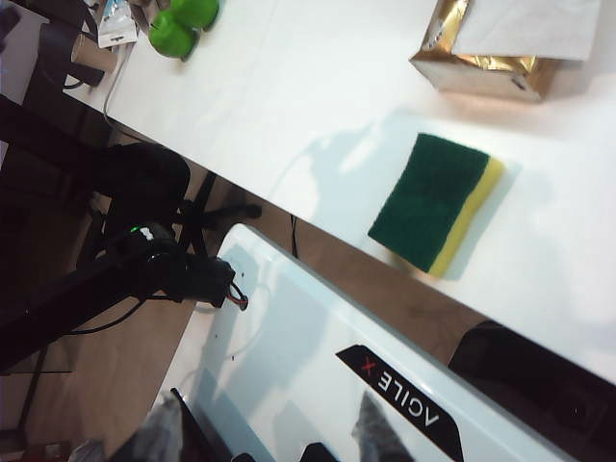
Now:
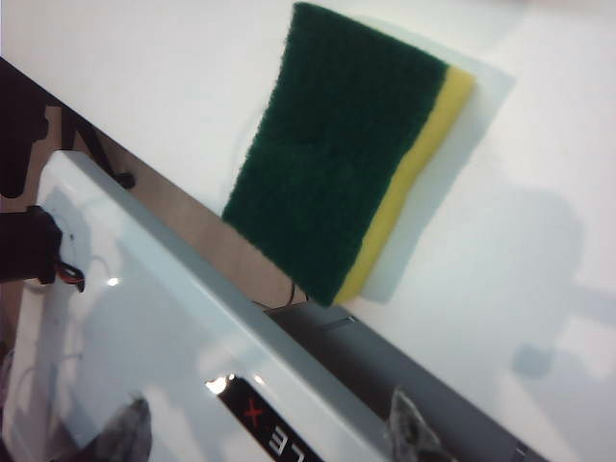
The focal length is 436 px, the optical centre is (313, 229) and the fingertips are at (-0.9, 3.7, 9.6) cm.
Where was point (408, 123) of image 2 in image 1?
[472, 180]
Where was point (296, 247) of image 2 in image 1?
[410, 244]
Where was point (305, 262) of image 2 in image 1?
[415, 250]
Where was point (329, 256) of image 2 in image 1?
[429, 245]
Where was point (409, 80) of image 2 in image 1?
[472, 162]
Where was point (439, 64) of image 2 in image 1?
[485, 155]
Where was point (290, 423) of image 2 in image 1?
[394, 367]
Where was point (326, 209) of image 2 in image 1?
[428, 224]
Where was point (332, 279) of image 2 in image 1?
[430, 256]
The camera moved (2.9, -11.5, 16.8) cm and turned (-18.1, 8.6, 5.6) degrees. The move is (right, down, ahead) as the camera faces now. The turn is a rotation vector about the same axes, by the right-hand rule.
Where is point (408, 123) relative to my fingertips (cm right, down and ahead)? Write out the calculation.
Same point in image 1: (472, 180)
Lens distortion: small
Corrected for the turn = (472, 180) rotated by (18.1, -8.6, -5.6) degrees = (399, 22)
Shift in y = 22 - 123 = -101 px
Pixels from centre = 22 - 229 = -207 px
Depth = (focal length · move down - pixels from centre · move ahead) / shift = (436 · (-11.5) - (-207) · 16.8) / (-101) = (-5014 - (-3477.6)) / (-101) = -1536.4 / (-101) = 15.2 cm
Right of the camera = (x - centre x) · depth / focal length = (408 - 313) · 15.2 / 436 = 3.3 cm
Down from the camera = (y - centre y) · depth / focal length = (123 - 229) · 15.2 / 436 = -3.7 cm
Offset = (right, down, depth) - fingertips = (3.3, -3.7, 15.2) - (-0.9, 3.7, 9.6) = (4.2, -7.4, 5.6) cm
Between the fingers? no
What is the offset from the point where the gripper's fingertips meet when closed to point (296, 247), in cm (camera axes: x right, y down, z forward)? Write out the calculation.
Same point in image 1: (410, 244)
Lens distortion: small
Corrected for the turn = (410, 244) rotated by (18.1, -8.6, -5.6) degrees = (339, 97)
Shift in y = 97 - 247 = -150 px
Pixels from centre = 97 - 229 = -132 px
Depth = (focal length · move down - pixels from centre · move ahead) / shift = (436 · (-11.5) - (-132) · 16.8) / (-150) = (-5014 - (-2217.6)) / (-150) = -2796.4 / (-150) = 18.6 cm
Right of the camera = (x - centre x) · depth / focal length = (296 - 313) · 18.6 / 436 = -0.7 cm
Down from the camera = (y - centre y) · depth / focal length = (247 - 229) · 18.6 / 436 = 0.8 cm
Offset = (right, down, depth) - fingertips = (-0.7, 0.8, 18.6) - (-0.9, 3.7, 9.6) = (0.2, -2.9, 9.0) cm
Between the fingers? no
